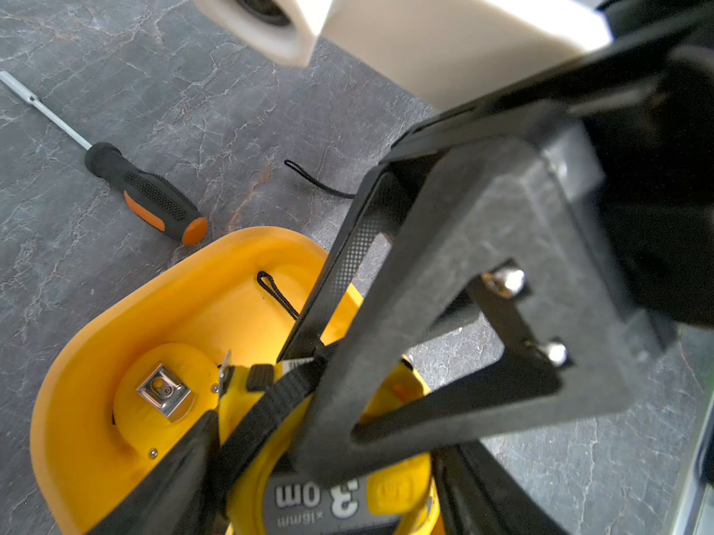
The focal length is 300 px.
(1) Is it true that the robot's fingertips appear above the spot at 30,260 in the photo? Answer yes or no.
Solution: No
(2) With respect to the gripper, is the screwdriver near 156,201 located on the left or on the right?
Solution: left
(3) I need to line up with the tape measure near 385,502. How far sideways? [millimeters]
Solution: 17 to the right
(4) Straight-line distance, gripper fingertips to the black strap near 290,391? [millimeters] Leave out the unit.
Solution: 26
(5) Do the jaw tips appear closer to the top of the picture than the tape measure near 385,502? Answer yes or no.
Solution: Yes
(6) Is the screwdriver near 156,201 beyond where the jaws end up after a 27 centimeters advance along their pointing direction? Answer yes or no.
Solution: No
